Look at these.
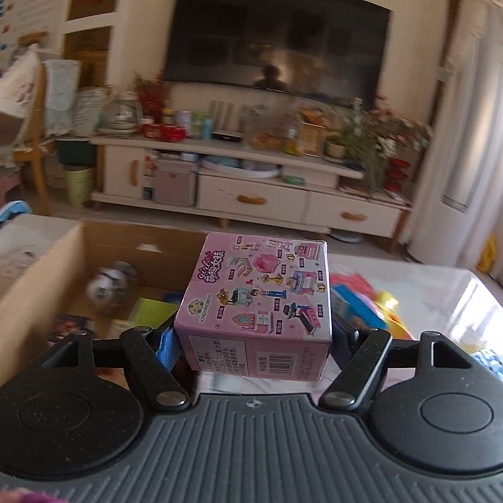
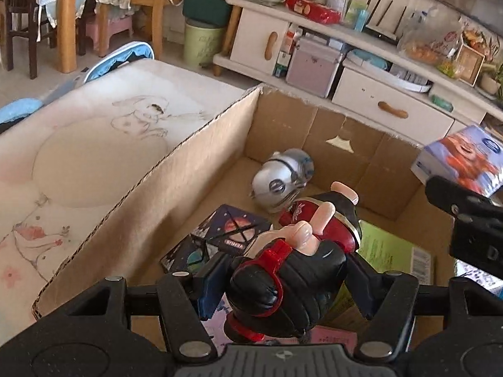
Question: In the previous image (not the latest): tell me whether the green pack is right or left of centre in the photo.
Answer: left

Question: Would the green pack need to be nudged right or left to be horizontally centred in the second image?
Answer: left

